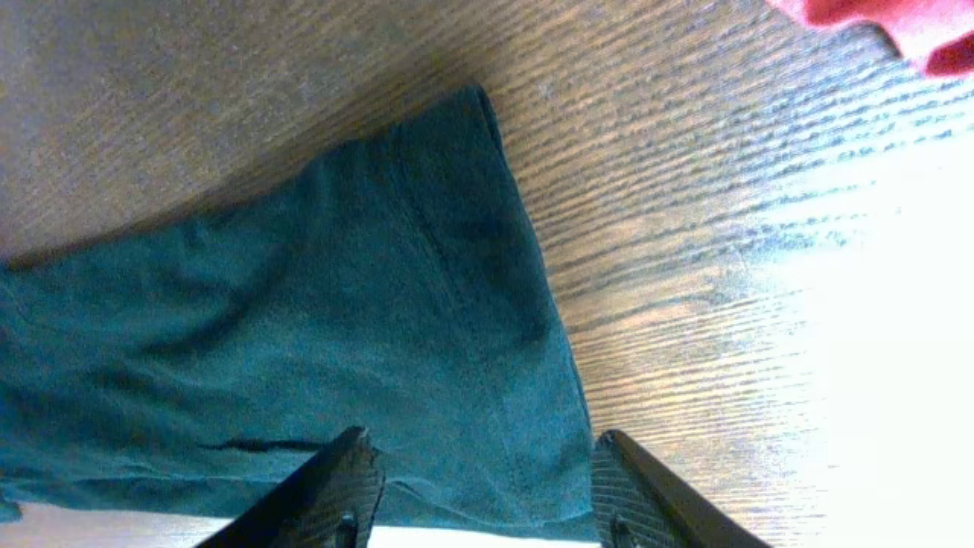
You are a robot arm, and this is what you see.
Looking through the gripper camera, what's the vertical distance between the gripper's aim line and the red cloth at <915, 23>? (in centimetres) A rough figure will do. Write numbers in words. Seven centimetres up.
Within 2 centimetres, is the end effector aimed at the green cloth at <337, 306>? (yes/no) No.
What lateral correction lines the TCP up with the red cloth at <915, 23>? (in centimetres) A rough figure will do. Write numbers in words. Seven centimetres right.
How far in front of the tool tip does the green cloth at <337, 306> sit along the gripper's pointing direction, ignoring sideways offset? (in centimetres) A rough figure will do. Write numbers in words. Five centimetres.
